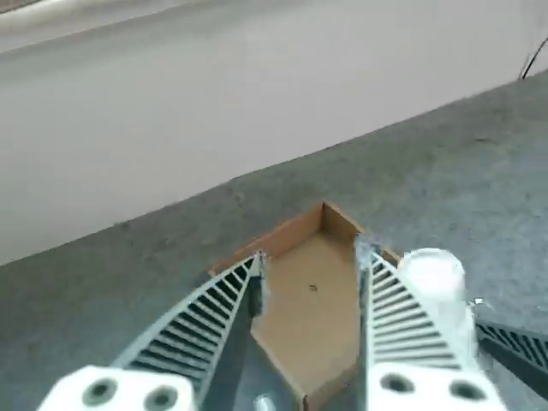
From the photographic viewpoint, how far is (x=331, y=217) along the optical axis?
1.415 ft

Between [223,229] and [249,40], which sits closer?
[249,40]

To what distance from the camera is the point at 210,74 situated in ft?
1.425

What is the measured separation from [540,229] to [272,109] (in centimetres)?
33.5

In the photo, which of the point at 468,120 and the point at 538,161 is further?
the point at 468,120

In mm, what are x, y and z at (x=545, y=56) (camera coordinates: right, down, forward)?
(454, -247, 643)

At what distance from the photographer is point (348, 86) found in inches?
20.51

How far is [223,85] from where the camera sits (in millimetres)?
449

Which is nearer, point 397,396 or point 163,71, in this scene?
point 397,396

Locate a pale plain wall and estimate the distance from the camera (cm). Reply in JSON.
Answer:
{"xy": [214, 102], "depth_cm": 45.8}

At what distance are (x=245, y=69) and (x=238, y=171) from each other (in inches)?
5.54

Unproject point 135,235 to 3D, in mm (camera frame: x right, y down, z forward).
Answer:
(-176, 38, 492)

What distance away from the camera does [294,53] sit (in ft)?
1.508

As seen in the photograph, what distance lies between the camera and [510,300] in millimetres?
367

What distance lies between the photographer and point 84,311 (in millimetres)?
421

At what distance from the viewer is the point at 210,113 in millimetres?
464

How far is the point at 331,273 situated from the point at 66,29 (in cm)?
34.5

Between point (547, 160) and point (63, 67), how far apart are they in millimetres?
568
